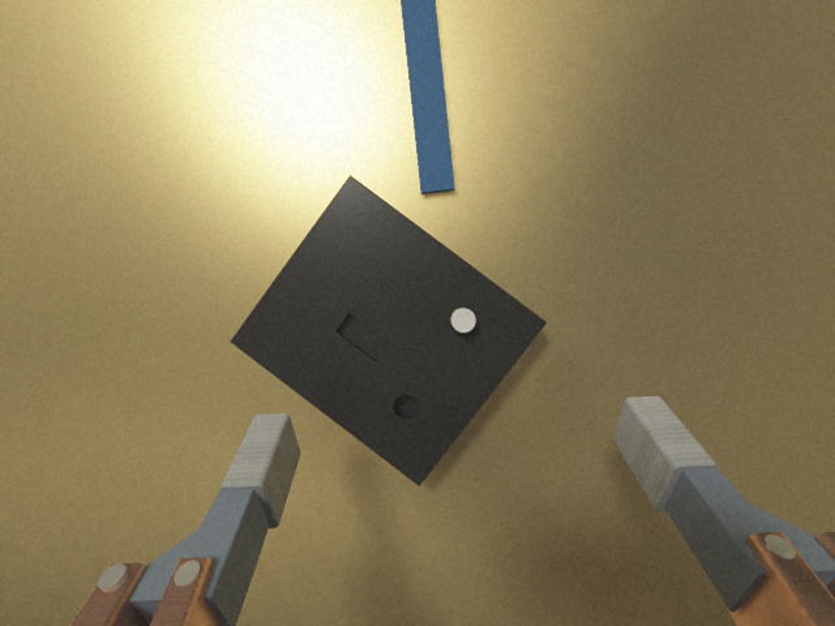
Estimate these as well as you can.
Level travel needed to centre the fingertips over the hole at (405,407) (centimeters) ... 1.8 cm
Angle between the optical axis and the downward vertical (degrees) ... 3 deg
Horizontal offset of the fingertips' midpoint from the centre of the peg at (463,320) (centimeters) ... 3.3 cm
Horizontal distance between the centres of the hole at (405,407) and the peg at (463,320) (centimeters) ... 4.1 cm
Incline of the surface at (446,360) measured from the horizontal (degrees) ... 0 deg
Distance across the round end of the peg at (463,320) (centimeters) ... 0.9 cm
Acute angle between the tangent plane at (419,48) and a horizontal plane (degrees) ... 0 deg
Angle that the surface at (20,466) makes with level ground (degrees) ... 0 deg
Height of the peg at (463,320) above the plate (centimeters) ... 0.6 cm
